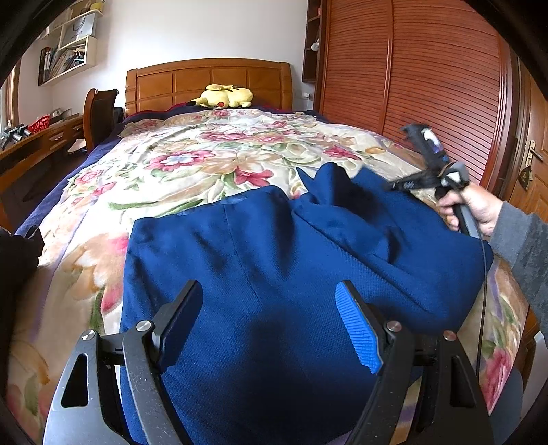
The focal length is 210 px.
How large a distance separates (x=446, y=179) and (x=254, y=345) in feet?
1.028

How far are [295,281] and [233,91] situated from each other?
157.8cm

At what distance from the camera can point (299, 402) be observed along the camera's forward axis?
0.101m

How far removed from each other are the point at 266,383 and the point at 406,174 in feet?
2.250

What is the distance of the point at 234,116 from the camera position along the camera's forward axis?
1.243 m

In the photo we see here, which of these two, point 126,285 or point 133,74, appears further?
point 133,74

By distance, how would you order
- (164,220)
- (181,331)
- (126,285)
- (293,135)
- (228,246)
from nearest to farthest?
(181,331) < (126,285) < (228,246) < (164,220) < (293,135)

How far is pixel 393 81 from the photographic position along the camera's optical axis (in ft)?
2.536

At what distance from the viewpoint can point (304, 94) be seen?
170.8cm

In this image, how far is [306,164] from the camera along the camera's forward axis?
1.767ft

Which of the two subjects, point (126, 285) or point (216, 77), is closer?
point (126, 285)

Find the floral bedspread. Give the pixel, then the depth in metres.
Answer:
(177, 164), 0.504 metres

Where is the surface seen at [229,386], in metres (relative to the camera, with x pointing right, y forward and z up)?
(-0.026, 0.109, -0.102)

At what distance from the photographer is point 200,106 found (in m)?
1.238

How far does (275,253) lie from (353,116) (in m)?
1.323

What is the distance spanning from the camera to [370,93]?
3.126 feet

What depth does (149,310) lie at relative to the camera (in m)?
0.147

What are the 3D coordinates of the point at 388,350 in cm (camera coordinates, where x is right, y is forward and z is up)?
(4.5, 6.1, -4.5)
